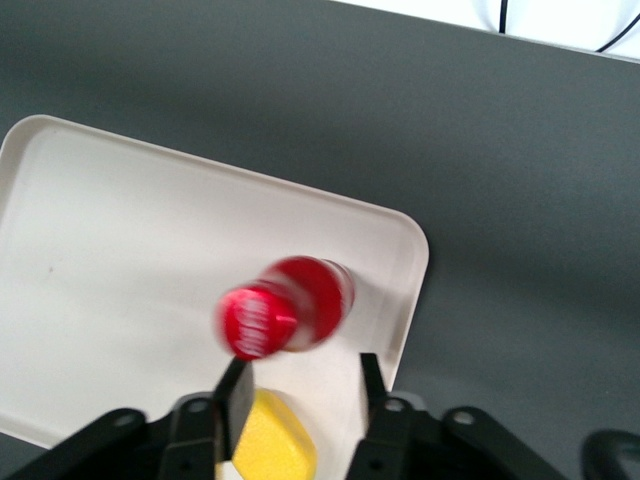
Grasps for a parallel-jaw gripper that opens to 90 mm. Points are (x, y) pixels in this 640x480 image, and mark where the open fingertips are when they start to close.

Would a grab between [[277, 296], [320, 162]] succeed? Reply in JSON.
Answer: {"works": false, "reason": "finger_hits_object"}

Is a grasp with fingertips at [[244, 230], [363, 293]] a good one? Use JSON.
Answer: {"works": false, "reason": "slips"}

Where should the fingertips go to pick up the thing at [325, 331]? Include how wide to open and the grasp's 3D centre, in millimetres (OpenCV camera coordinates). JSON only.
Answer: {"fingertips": [[266, 383], [312, 247]], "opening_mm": 64, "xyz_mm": [-16, 33, 172]}

